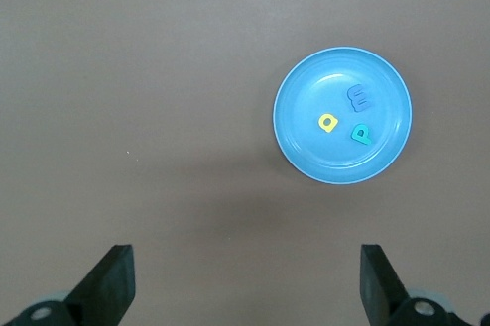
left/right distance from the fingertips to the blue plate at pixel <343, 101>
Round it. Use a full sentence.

For the fingers to line up with the blue plate at pixel <343, 101>, the hand should shift 4 inches right.

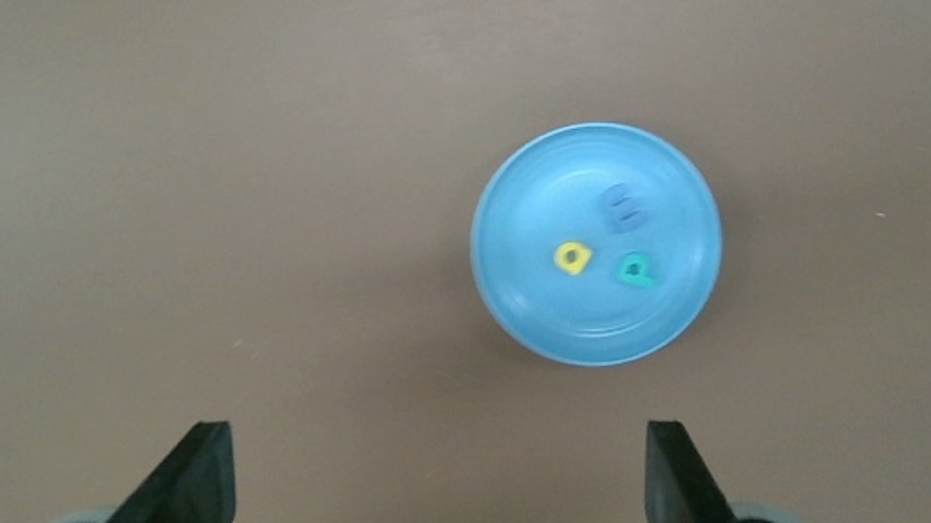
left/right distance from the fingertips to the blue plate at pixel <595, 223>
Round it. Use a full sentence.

For the fingers to line up with the blue plate at pixel <595, 223>, the hand should shift 4 inches right.

